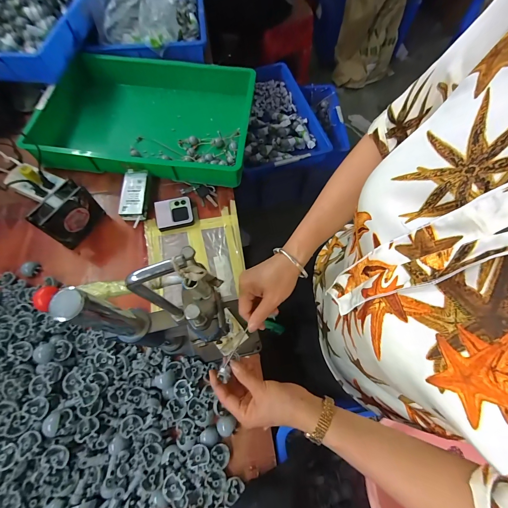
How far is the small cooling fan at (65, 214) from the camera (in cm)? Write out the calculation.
Edge pixels: (90, 193), (48, 235)
True size across the line of sight ≈ 13.4 cm
Size in pixels = sqrt((90 - 48)^2 + (235 - 193)^2) = 59 px
Focal length ≈ 270 px
Distance = focal length * true size / size in pixels = 270 * 13.4 / 59 = 61.3 cm
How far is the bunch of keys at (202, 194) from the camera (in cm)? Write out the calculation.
Edge pixels: (180, 191), (217, 196)
True size across the line of sight ≈ 9.5 cm
Size in pixels = sqrt((217 - 180)^2 + (196 - 191)^2) = 37 px
Distance = focal length * true size / size in pixels = 270 * 9.5 / 37 = 69.3 cm
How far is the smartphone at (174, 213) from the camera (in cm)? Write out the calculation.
Edge pixels: (155, 218), (192, 210)
True size across the line of sight ≈ 9.3 cm
Size in pixels = sqrt((192 - 155)^2 + (218 - 210)^2) = 38 px
Distance = focal length * true size / size in pixels = 270 * 9.3 / 38 = 66.1 cm
